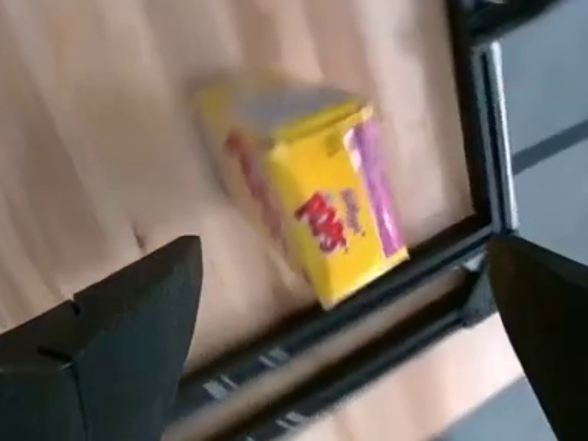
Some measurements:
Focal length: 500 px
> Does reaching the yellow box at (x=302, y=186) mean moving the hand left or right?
left
